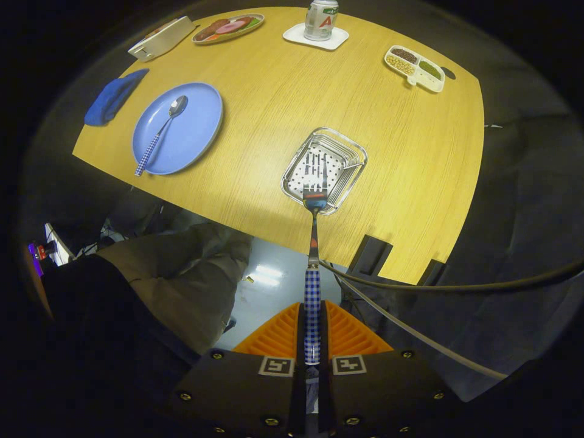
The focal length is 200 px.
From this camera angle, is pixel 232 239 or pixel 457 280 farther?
pixel 232 239

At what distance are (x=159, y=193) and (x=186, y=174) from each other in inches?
2.97

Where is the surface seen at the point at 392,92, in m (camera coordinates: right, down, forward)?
(0.186, -0.291, 0.278)

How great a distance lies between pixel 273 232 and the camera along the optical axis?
33.9 centimetres

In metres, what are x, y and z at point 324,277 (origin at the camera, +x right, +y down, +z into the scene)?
(0.187, 0.397, 1.119)

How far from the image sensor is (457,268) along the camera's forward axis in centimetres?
32.7

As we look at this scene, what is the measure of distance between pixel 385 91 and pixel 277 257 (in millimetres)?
1044

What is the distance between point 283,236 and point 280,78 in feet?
1.122

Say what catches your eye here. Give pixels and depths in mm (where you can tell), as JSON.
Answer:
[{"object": "wooden table", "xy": [406, 170], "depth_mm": 308}, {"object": "blue plate", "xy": [196, 131], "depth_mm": 297}, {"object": "wire cutlery holder", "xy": [292, 182]}, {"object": "fork", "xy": [313, 255]}]

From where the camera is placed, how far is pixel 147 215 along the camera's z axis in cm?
72.0

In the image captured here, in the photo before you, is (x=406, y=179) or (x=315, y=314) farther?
(x=406, y=179)

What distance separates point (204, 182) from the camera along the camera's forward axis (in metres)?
0.324

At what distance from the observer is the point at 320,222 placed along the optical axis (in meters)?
0.333

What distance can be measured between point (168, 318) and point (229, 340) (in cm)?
132.2

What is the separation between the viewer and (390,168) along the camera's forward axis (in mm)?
309

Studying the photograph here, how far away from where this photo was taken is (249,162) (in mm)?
318

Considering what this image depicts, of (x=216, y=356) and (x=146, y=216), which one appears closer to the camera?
(x=216, y=356)

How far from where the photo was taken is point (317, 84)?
0.937 ft
